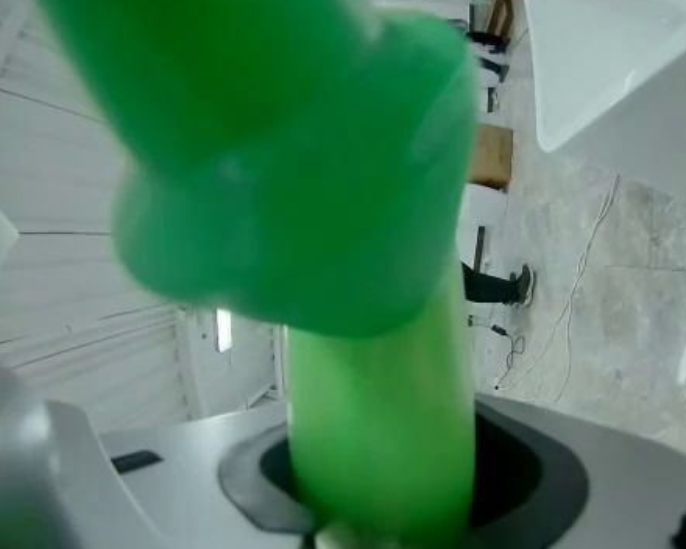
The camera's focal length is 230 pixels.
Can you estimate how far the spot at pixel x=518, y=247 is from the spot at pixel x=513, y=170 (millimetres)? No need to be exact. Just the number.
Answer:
807
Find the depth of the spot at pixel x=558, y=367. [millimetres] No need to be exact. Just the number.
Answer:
866
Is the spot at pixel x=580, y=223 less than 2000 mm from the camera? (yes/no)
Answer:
yes
